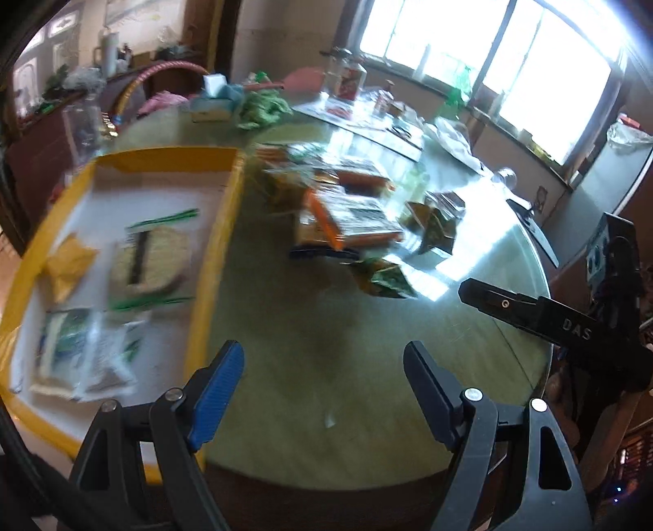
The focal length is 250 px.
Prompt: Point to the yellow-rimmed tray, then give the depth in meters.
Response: (222, 228), 0.19 m

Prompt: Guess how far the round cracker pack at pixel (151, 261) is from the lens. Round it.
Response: 0.17 m

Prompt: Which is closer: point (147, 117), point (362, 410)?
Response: point (362, 410)

